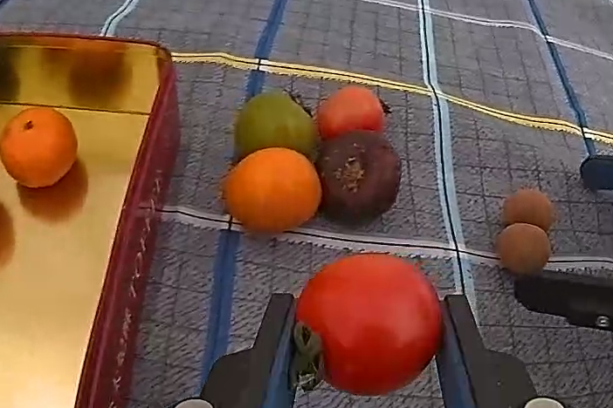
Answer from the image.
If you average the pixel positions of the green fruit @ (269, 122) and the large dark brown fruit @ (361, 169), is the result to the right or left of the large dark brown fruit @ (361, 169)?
left
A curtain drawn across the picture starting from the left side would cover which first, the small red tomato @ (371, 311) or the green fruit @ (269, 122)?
the green fruit
